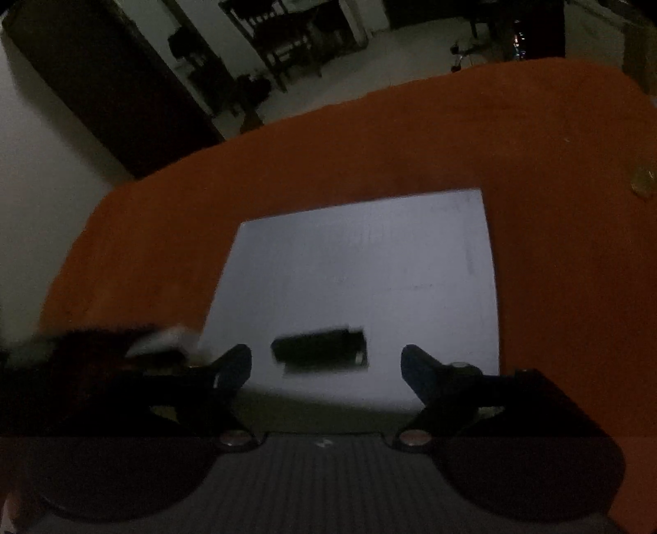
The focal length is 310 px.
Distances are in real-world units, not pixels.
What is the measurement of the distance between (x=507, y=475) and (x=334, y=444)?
0.113 feet

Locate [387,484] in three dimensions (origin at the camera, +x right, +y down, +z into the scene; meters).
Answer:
(0.010, 0.035, 0.044)

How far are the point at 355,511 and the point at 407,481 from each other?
0.036ft

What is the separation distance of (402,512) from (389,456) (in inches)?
0.50

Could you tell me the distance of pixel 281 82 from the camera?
2422 millimetres

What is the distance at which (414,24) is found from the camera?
2.13 m

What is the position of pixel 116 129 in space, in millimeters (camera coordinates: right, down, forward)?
(-1186, -845, 1226)

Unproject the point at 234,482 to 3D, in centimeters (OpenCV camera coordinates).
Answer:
(-1.7, 3.5, 4.4)

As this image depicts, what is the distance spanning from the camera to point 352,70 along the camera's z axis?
2003 mm

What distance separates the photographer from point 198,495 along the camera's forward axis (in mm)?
40

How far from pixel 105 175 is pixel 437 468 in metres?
1.96

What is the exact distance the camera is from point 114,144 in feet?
4.25

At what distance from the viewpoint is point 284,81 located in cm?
243.8

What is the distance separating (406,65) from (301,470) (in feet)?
7.74

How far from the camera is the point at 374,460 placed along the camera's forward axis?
50mm

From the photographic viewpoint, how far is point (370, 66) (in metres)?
1.93

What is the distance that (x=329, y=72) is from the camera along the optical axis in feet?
7.06
